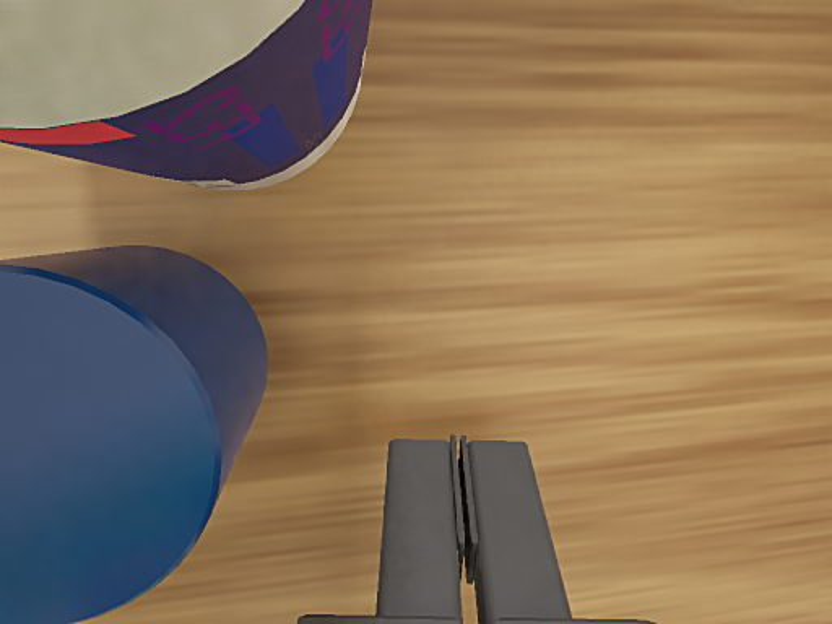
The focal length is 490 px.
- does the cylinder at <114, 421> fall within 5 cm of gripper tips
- no
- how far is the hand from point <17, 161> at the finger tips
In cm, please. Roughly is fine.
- Point <17, 161> is 11 cm away.
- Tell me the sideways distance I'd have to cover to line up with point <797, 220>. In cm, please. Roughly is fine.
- I'd say 9 cm right.
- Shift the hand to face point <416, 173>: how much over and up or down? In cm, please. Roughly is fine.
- Move 1 cm left and 6 cm up.
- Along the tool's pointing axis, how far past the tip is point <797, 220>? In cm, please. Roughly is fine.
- Looks like 4 cm.
